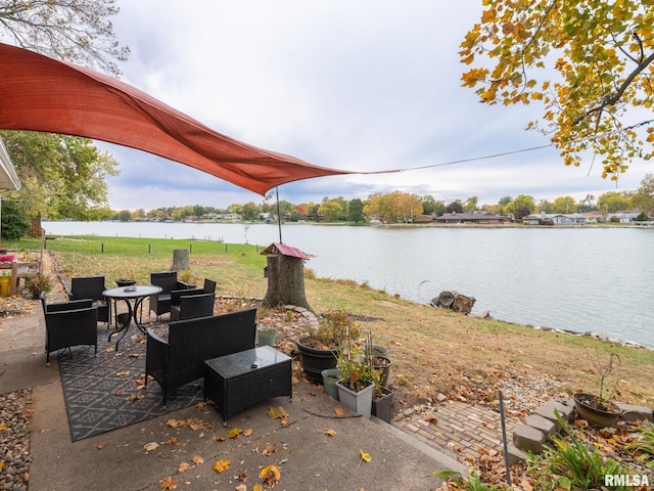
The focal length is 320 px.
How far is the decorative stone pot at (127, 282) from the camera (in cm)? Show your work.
Endpoints: (115, 283), (136, 282)
Actual size: about 35.2 cm
Size in pixels = sqrt((136 - 115)^2 + (283 - 282)^2) = 21 px
Depth = focal length * actual size / size in pixels = 320 * 35.2 / 21 = 536.4 cm
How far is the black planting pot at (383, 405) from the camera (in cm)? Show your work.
Endpoints: (384, 387), (381, 420)
Actual size: about 28.8 cm
Size in pixels = sqrt((384 - 381)^2 + (420 - 387)^2) = 33 px
Depth = focal length * actual size / size in pixels = 320 * 28.8 / 33 = 279.3 cm
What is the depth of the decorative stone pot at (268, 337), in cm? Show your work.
Endpoints: (256, 334), (277, 334)
Actual size: about 26.3 cm
Size in pixels = 277 - 256 = 21 px
Depth = focal length * actual size / size in pixels = 320 * 26.3 / 21 = 400.8 cm
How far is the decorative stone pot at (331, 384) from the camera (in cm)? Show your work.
Endpoints: (337, 368), (333, 398)
Actual size: about 29.0 cm
Size in pixels = sqrt((337 - 333)^2 + (398 - 368)^2) = 30 px
Depth = focal length * actual size / size in pixels = 320 * 29.0 / 30 = 309.3 cm
